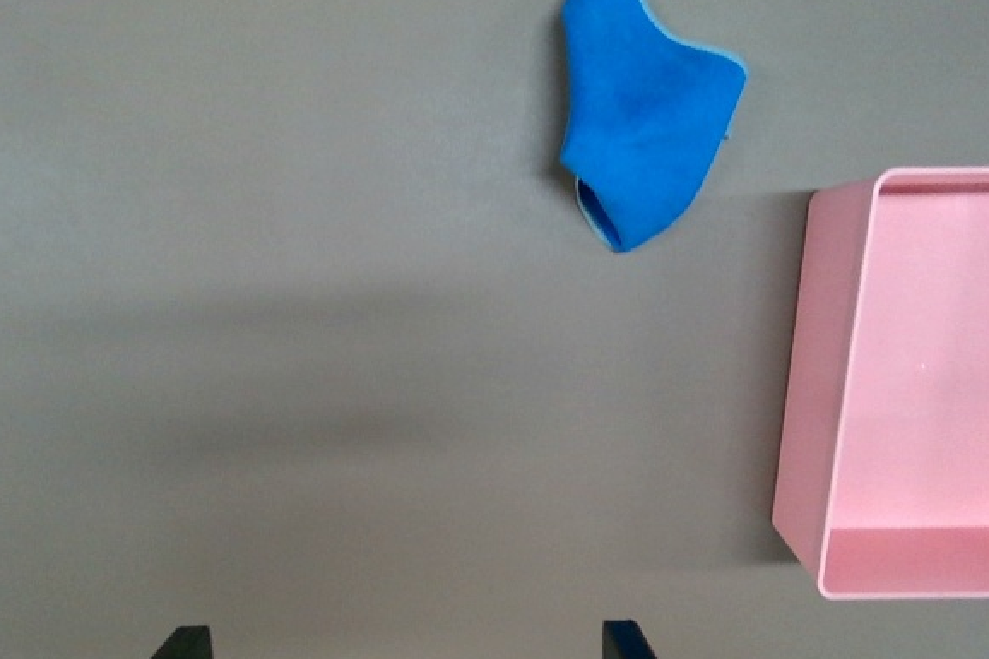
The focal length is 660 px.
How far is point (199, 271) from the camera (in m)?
0.555
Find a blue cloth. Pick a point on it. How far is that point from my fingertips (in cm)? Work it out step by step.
Where the fingertips would meet: pixel (410, 632), depth ≈ 16.4 cm
Blue cloth: pixel (652, 96), depth ≈ 47.3 cm
Ahead = object depth - fingertip depth = 47.3 - 16.4 = 30.9 cm
Right of the fingertips ≈ 15.4 cm
Down from the fingertips ≈ -27.1 cm
Total distance = √(ahead² + right² + down²) = √(30.9² + 15.4² + (-27.1)²) = 43.9 cm
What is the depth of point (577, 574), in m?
0.625
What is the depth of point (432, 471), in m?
0.600
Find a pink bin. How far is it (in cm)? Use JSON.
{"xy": [885, 507], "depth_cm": 60.6}
